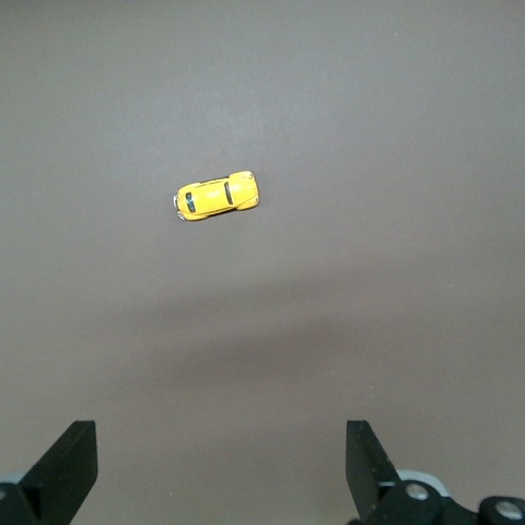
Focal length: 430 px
<question>In this image, how far are the gripper's fingertips from the yellow beetle car? Use a full sentence.</question>
<answer>From the end effector fingertips to the yellow beetle car it is 410 millimetres.</answer>
